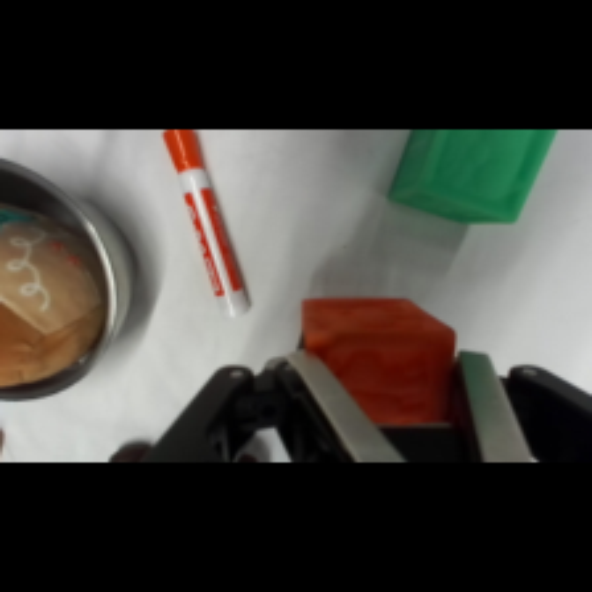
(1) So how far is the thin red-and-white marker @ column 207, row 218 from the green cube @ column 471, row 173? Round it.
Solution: 15 cm
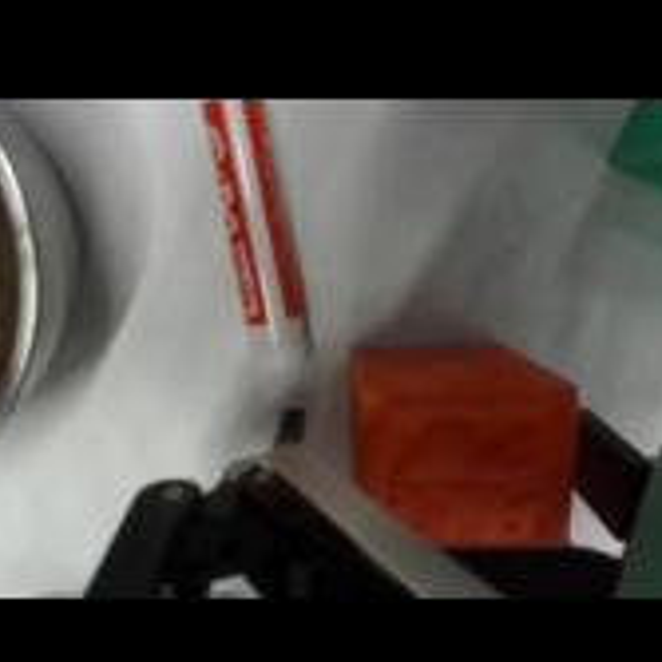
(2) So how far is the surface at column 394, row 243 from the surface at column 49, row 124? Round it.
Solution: 11 cm
